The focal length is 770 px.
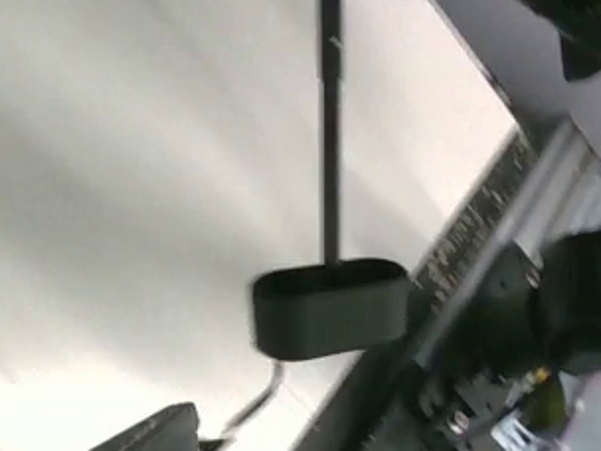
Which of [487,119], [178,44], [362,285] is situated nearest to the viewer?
[362,285]

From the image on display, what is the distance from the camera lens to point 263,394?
456 millimetres

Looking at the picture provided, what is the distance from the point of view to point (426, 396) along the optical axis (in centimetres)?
52.1

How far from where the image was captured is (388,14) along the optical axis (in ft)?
2.201

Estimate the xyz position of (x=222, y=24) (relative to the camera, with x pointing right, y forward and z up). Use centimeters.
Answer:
(-4.9, 55.4, 13.2)

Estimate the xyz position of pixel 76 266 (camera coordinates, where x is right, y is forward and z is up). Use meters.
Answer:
(-0.115, 0.429, -0.023)

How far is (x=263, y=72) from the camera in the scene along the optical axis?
0.560 metres

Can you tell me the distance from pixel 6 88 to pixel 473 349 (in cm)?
34.1

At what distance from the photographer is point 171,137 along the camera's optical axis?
19.50 inches

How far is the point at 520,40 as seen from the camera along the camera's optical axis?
767 mm

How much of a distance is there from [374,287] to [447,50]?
0.501 metres

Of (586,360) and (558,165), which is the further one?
(558,165)

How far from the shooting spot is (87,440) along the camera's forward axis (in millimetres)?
396

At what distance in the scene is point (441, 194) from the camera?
0.629 metres

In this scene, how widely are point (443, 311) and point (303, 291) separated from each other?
0.361 m

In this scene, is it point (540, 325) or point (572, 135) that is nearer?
point (540, 325)

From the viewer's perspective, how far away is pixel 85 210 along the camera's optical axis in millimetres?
445

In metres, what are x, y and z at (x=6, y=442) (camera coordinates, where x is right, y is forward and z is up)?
(-0.135, 0.376, -0.102)

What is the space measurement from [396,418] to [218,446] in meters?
0.132

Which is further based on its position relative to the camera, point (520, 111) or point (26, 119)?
point (520, 111)

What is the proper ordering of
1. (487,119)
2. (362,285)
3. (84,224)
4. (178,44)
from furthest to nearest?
(487,119)
(178,44)
(84,224)
(362,285)

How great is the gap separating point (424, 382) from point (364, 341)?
0.295 meters

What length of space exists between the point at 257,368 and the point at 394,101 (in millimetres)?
268
